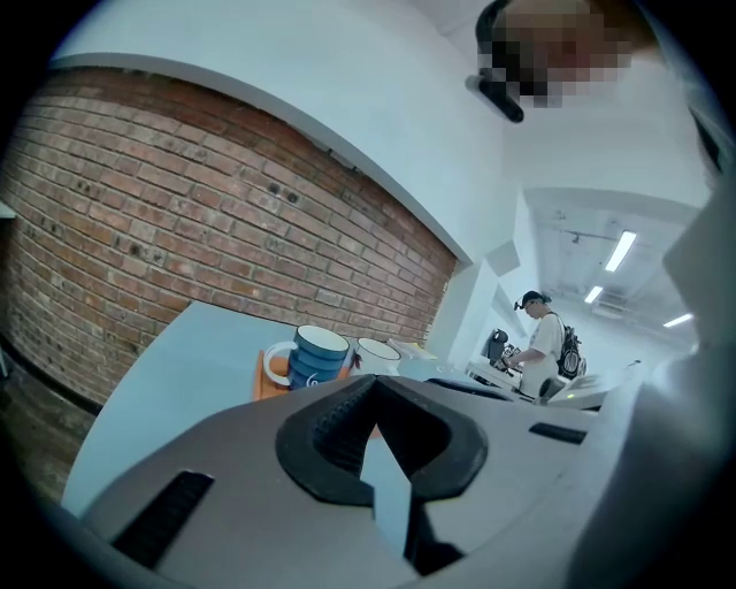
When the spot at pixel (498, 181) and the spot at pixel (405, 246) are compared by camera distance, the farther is the spot at pixel (498, 181).
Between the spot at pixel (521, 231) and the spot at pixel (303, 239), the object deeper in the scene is the spot at pixel (521, 231).
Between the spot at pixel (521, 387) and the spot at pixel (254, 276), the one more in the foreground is the spot at pixel (254, 276).
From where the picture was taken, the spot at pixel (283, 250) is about 21.7 inches away.
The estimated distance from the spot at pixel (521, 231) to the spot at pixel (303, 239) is 54.7 inches.
